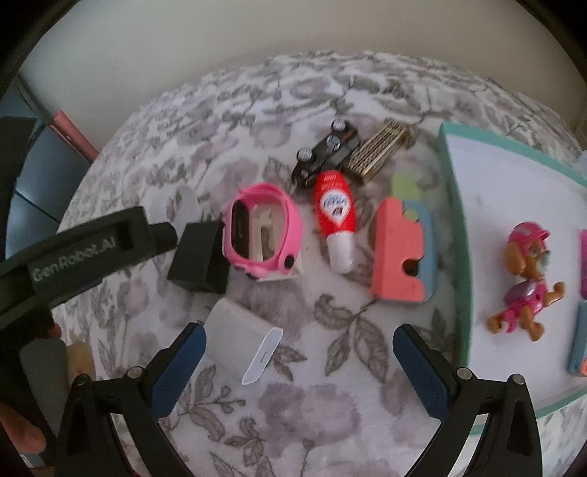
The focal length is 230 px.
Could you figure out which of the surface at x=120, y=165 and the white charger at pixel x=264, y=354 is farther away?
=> The surface at x=120, y=165
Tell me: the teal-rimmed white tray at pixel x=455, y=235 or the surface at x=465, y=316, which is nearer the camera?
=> The surface at x=465, y=316
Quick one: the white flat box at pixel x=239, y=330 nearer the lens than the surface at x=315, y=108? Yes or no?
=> Yes
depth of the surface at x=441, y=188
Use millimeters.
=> Roughly 152 millimeters
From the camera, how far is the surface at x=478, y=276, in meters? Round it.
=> Roughly 0.12 meters
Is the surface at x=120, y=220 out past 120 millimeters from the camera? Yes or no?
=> No
